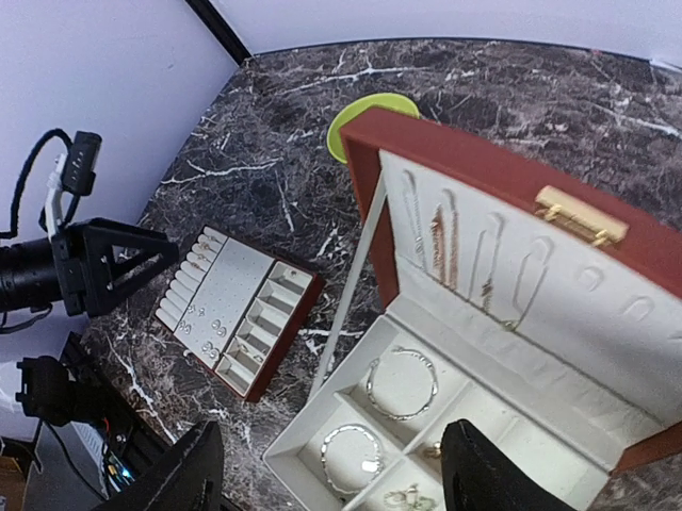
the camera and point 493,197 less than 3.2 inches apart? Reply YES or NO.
NO

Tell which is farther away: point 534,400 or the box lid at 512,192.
point 534,400

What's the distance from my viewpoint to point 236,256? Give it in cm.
44.3

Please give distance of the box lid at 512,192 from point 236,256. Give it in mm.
372

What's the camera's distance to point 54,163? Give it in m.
0.510

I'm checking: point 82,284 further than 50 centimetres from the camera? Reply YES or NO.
NO

